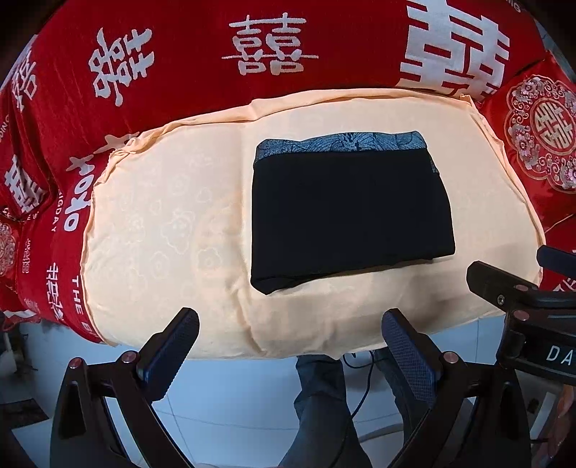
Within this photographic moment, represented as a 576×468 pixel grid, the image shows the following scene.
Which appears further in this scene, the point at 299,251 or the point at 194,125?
the point at 194,125

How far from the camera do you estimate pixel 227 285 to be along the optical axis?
0.348 m

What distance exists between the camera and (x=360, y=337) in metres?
0.323

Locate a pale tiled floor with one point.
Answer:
(234,396)

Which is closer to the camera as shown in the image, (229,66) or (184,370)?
(229,66)

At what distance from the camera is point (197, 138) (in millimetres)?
423

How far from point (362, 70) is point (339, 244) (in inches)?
14.64

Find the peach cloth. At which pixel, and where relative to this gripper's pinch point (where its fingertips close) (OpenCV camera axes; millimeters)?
(162,223), offset (-240, -75, 245)

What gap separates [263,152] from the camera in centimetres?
29.4

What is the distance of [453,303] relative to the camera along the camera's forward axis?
294 millimetres

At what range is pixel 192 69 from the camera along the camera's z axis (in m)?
0.317

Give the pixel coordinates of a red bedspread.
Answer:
[180, 64]

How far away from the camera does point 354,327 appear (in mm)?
318

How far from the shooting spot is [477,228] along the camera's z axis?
11.76 inches

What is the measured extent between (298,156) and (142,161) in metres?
0.396

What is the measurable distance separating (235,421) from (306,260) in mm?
934

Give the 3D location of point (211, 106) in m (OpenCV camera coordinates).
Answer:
(-0.178, -0.318, 0.419)

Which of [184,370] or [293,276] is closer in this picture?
[293,276]

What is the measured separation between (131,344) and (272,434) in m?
0.753

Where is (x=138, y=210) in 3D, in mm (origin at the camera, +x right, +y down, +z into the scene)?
(-314, -70, 388)

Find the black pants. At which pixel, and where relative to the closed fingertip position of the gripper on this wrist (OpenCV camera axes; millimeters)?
(351,212), offset (77, -73, 133)
